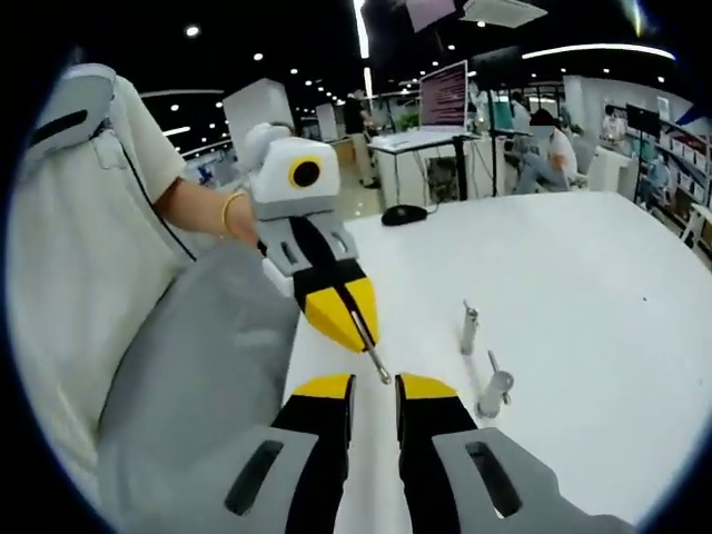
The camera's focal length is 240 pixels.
Question: What's the camera depth reading for the spot at pixel (259, 408)? Use a full sentence.
Answer: The camera is separated from the spot at pixel (259, 408) by 24.6 cm.

Question: how far away is the spot at pixel (209, 144) from the spot at pixel (275, 276)
Use a full sentence.
Answer: The vector from the spot at pixel (275, 276) to the spot at pixel (209, 144) has a length of 569.3 cm.

Question: How far does the spot at pixel (524, 160) lie from the point of view of this shot? Use a full sentence.
Answer: The z-distance from the camera to the spot at pixel (524, 160) is 167.4 cm.

Question: From where this photo was taken, how far away is the spot at pixel (209, 144)? Use a full sentence.
Answer: The z-distance from the camera to the spot at pixel (209, 144) is 376.5 cm.

Question: Depth ordering question: the spot at pixel (213, 139) in front of the spot at pixel (275, 276) relative to the camera? Yes or no?
Answer: No

Question: distance from camera to the spot at pixel (304, 210)? Use a full sentence.
Answer: The spot at pixel (304, 210) lies at roughly 19.4 cm from the camera.

